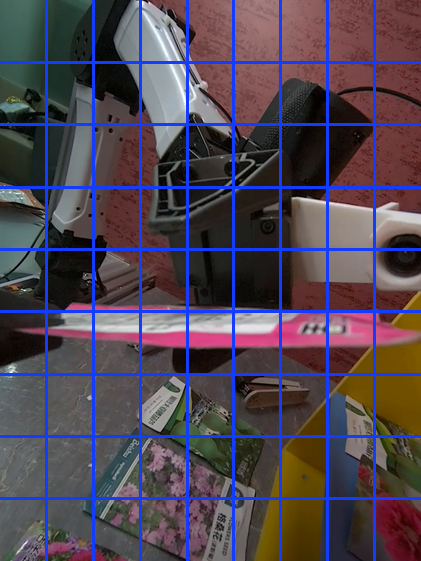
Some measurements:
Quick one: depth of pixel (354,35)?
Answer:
~0.643 meters
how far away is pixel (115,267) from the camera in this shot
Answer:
~0.813 meters
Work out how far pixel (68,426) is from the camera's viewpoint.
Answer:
~0.367 meters
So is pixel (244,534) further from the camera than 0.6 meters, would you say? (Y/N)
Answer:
N
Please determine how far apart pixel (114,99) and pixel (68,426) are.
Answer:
~0.426 meters
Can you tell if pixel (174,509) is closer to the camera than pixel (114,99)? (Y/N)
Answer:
Y
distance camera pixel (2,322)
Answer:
~0.071 meters
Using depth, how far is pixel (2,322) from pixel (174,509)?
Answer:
~0.347 meters
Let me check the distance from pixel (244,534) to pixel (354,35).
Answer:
~0.835 meters
